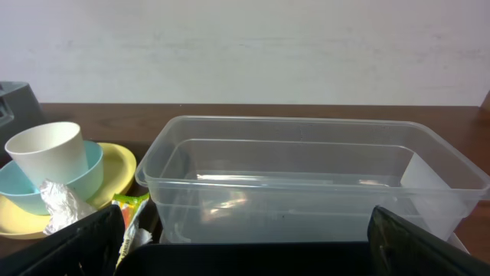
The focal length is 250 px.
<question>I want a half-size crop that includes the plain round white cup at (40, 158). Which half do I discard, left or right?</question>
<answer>right</answer>
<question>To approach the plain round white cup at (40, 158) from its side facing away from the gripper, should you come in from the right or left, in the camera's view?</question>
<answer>left</answer>
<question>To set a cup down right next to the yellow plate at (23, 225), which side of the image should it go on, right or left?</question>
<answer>left</answer>
